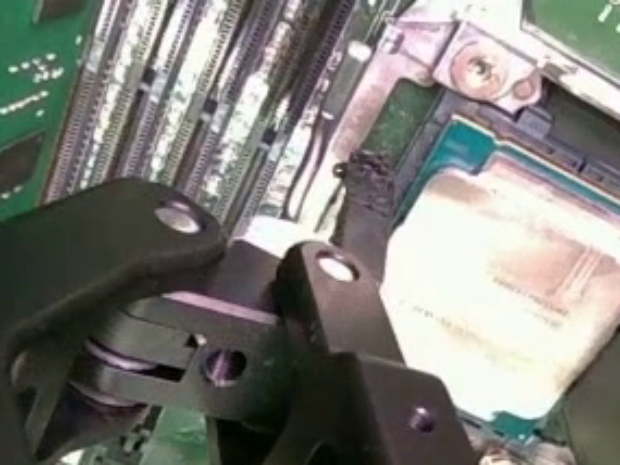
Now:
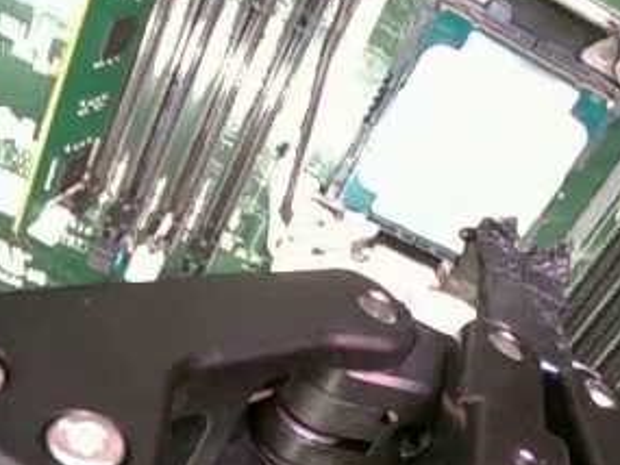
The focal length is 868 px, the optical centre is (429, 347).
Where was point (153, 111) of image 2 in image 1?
hidden
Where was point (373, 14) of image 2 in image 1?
[362, 127]
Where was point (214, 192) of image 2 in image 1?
hidden
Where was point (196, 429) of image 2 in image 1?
on the gripper
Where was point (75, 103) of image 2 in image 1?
out of view
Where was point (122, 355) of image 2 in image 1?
on the gripper
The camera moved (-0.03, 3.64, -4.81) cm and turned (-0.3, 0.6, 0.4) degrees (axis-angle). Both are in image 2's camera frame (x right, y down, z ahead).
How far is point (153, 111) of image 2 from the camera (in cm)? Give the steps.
Same point in image 1: hidden, so can't triangulate
Estimated depth ≈ 19.9 cm
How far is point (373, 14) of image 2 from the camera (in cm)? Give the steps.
Same point in image 1: (362, 127)
Lens distortion: small
With the camera's turn undone = (362, 127) rotated by (0.3, -0.6, -0.4) degrees = (351, 122)
Disparity in y = 122 - 14 = 108 px
Pixels from centre = 122 - 347 = -225 px
Depth = (focal length * move down - pixels from centre * move ahead) / disparity = (868 * 3.64 - (-225) * (-4.81)) / 108 = (3159.52 - 1082.25) / 108 = 2077.27 / 108 = 19.2 cm
